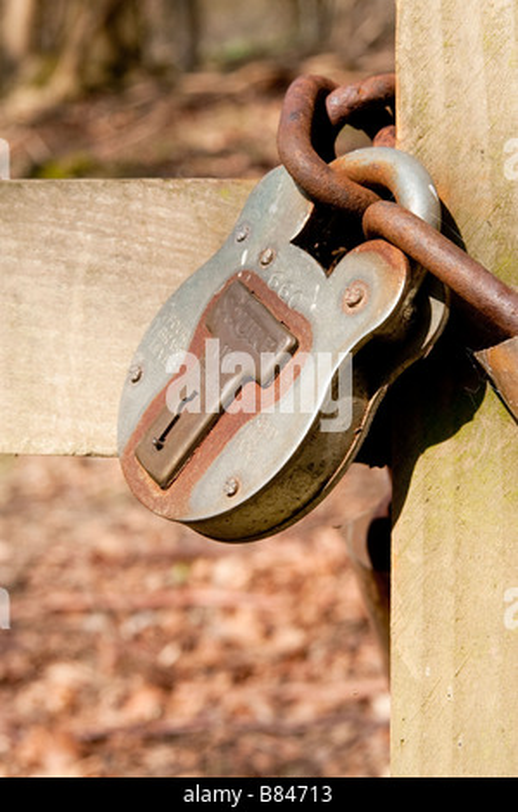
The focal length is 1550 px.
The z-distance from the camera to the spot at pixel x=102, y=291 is 16 inches.
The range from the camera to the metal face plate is 14 inches.
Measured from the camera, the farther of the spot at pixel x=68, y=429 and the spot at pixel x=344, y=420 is the spot at pixel x=68, y=429.
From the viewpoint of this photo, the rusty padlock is 14 inches away.
